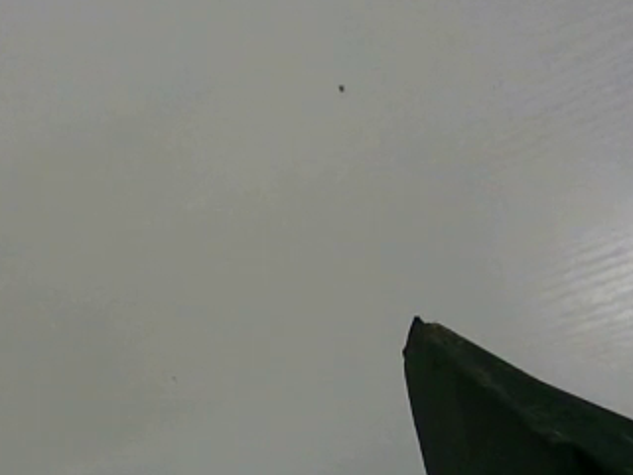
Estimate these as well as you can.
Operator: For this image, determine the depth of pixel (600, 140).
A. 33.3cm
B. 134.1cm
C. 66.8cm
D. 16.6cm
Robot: A.
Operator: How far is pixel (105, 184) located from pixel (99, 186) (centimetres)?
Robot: 0.3cm
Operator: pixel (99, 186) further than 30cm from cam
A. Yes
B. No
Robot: A.
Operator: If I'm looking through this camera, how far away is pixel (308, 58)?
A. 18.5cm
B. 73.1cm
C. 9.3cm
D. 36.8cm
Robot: D.
